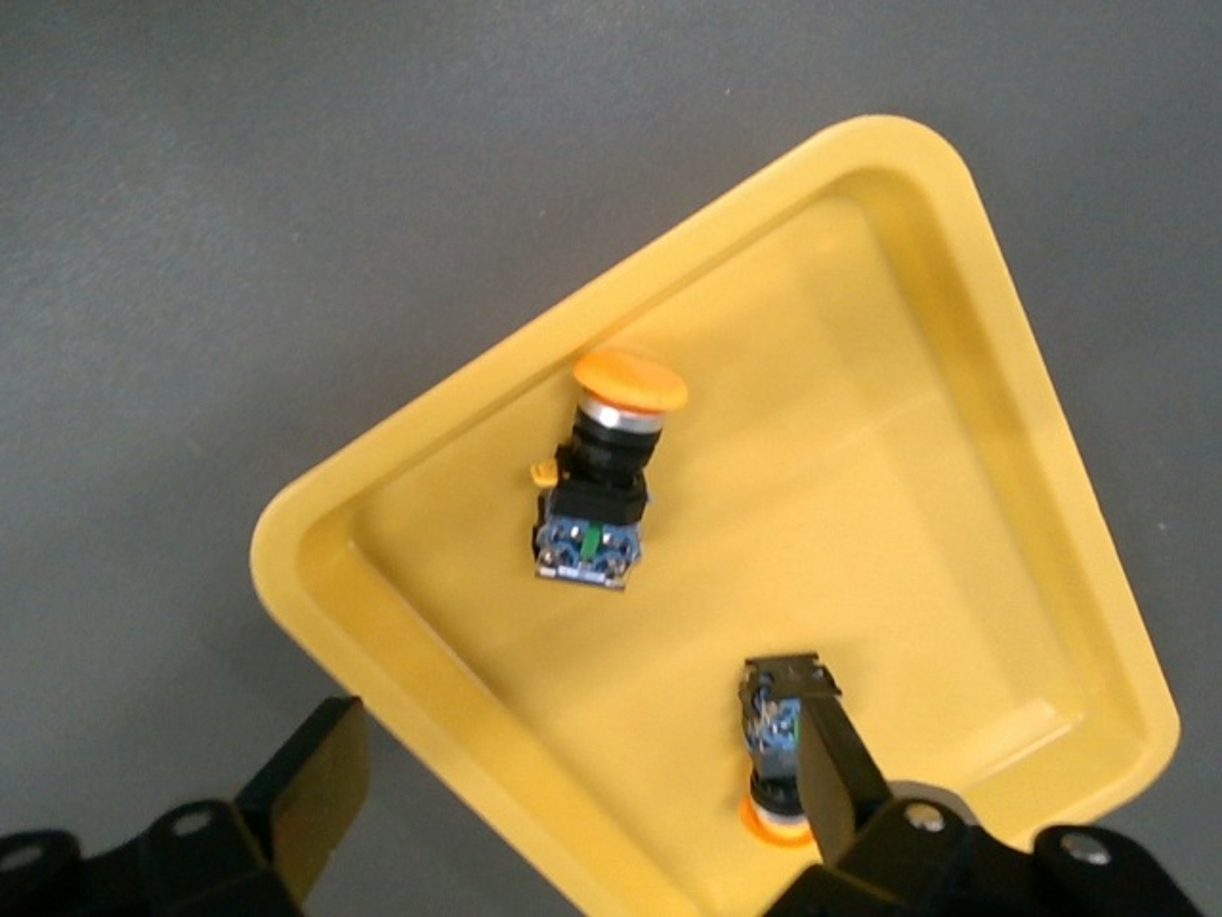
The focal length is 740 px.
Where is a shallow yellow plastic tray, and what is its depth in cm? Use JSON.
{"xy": [871, 488], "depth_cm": 28.9}
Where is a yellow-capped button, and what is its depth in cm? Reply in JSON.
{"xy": [625, 381], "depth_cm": 22.9}
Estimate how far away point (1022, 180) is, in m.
0.254
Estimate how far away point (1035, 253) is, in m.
0.265
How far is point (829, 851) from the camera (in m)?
0.124
